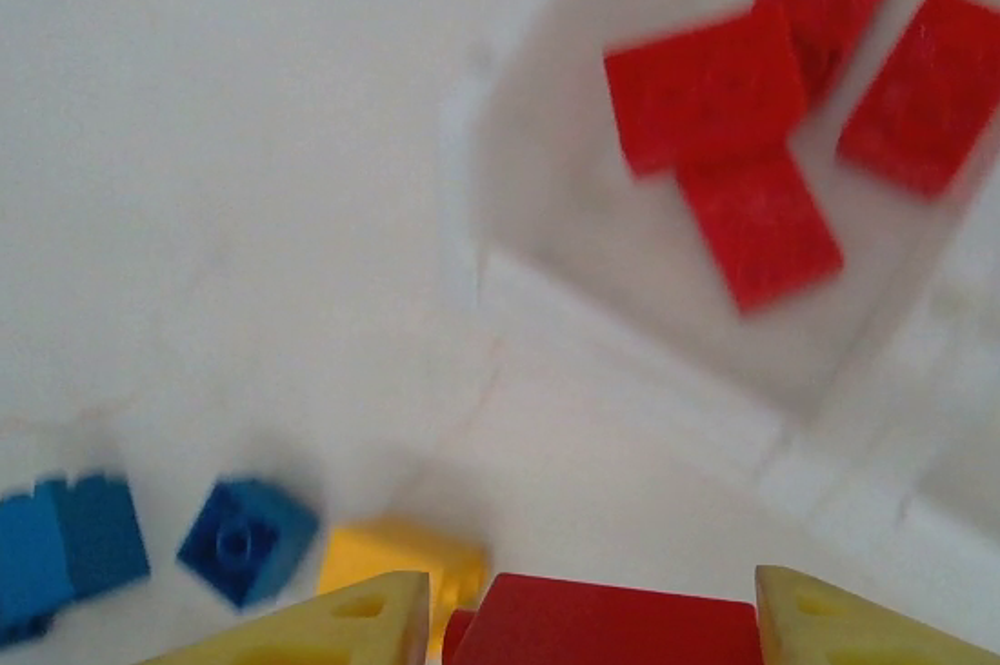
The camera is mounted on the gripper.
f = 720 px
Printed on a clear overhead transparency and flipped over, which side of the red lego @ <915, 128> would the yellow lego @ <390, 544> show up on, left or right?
right

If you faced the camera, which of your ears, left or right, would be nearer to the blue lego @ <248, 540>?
right

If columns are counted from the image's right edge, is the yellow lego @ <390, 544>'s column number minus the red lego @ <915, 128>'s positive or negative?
positive

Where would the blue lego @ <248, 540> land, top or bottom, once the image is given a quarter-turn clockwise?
top

